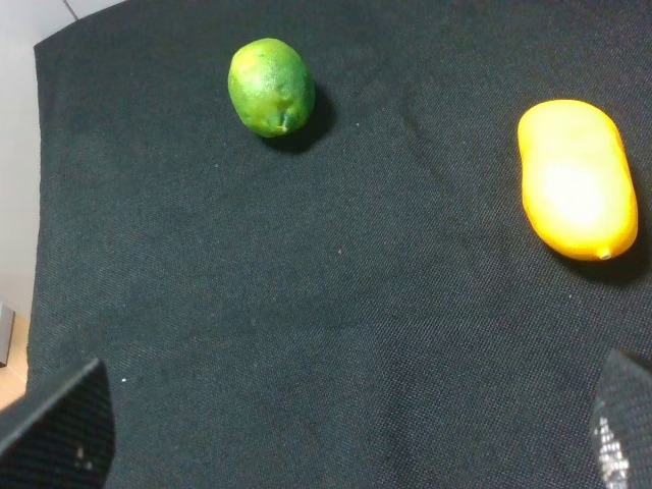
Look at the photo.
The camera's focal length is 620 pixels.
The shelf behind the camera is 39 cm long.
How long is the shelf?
The shelf is 39 cm long.
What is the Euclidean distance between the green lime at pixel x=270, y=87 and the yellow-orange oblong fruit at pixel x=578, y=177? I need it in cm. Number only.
17.0
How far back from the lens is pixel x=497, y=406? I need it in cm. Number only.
27.5
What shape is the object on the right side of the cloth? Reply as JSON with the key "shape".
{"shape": "oblong"}
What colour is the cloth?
Black
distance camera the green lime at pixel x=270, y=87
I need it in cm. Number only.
34.9
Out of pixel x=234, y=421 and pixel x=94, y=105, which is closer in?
pixel x=234, y=421
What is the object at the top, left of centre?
A green lime
